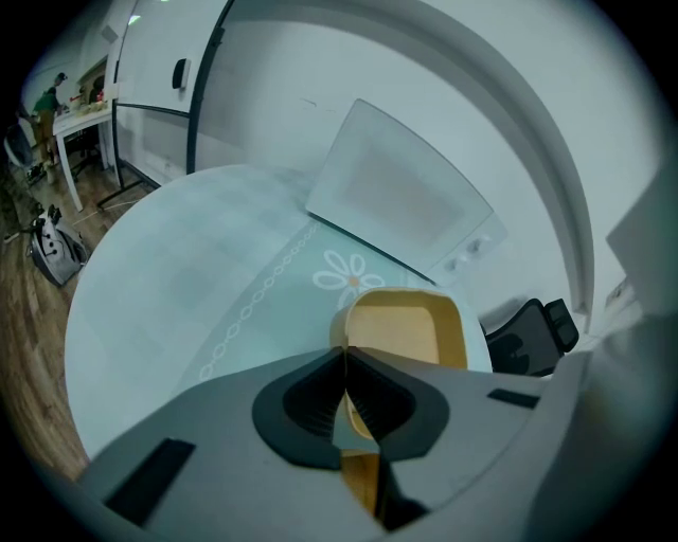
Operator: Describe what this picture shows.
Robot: A gripper reaches over a round table holding a yellow container and a white microwave, with a person and a desk in the background of the room.
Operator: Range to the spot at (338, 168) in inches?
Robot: About 10.8 in
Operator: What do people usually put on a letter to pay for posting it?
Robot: A postage stamp
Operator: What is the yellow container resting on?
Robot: It is resting on the round white table, which has a pale green flower-patterned mat on it.
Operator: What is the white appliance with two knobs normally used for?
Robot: It is normally used for heating up food.
